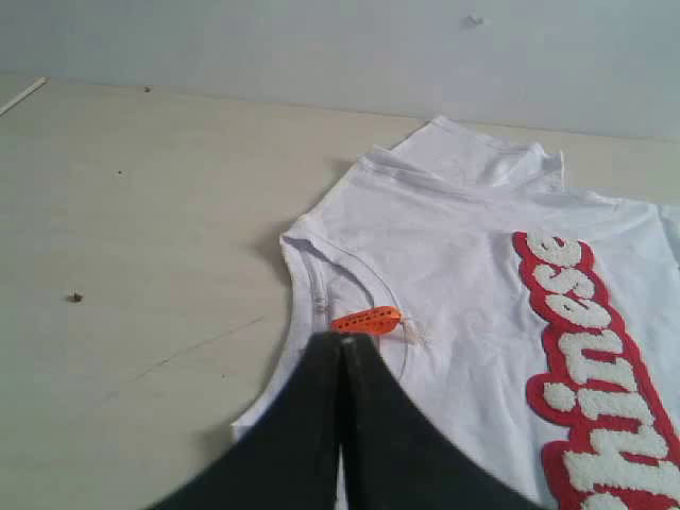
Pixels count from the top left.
> How far forward until the jaws are level with the orange tag located at (376,321) in cm?
20.4 centimetres
> Should the end effector go left or right so it's aligned with the T-shirt located at (534,289)?
Right
> How far ahead, along the approach direction, is the T-shirt located at (534,289) from the gripper fingers in cm?
27.3 centimetres
